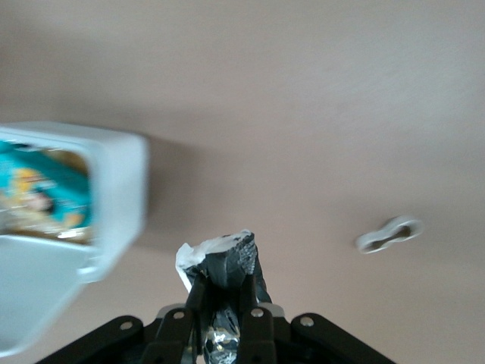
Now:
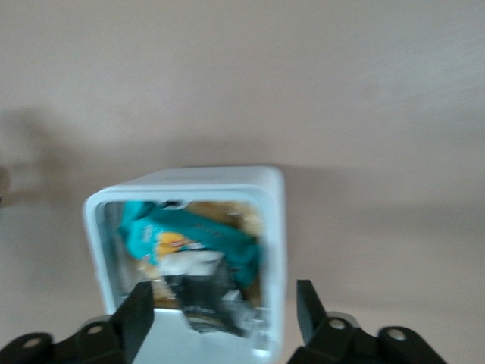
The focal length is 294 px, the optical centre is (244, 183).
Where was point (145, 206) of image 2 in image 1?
[6, 145]
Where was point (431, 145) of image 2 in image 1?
[262, 140]
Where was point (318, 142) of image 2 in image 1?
[180, 122]
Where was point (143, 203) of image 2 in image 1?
[4, 142]
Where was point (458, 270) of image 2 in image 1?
[272, 237]
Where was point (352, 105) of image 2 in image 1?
[208, 97]
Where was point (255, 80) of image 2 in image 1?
[134, 59]
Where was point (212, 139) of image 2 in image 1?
[93, 103]
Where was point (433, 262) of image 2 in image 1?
[256, 229]
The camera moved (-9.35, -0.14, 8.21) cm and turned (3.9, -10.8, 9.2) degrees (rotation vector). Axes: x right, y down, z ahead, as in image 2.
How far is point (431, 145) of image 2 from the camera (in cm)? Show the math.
Match in image 1: (262, 140)
Lens distortion: small
With the camera's turn undone = (262, 140) rotated by (-3.9, 10.8, -9.2) degrees = (313, 152)
Shift in x = 313 − 431 = -118 px
Pixels from centre = 313 − 244 = 69 px
Depth = (focal length × move right − pixels from centre × move ahead) / shift = (294 × (-9.35) − 69 × 8.21) / (-118) = (-2748.9 − 566.49) / (-118) = -3315.39 / (-118) = 28.1 cm
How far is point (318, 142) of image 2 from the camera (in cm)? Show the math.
Match in image 1: (180, 122)
Lens distortion: small
With the camera's turn undone = (180, 122) rotated by (-3.9, 10.8, -9.2) degrees = (230, 150)
Shift in x = 230 − 318 = -88 px
Pixels from centre = 230 − 244 = -14 px
Depth = (focal length × move right − pixels from centre × move ahead) / shift = (294 × (-9.35) − (-14) × 8.21) / (-88) = (-2748.9 − (-114.94)) / (-88) = -2633.96 / (-88) = 29.9 cm
